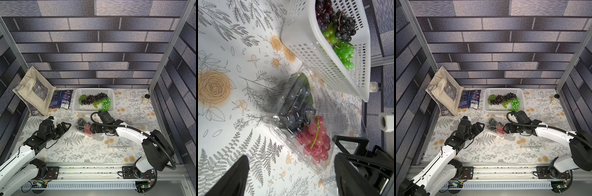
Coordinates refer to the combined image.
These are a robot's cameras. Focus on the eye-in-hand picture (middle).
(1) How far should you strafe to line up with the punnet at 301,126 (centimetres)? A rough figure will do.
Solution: 2 cm to the right
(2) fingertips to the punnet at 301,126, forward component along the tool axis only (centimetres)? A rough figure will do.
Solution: Approx. 10 cm
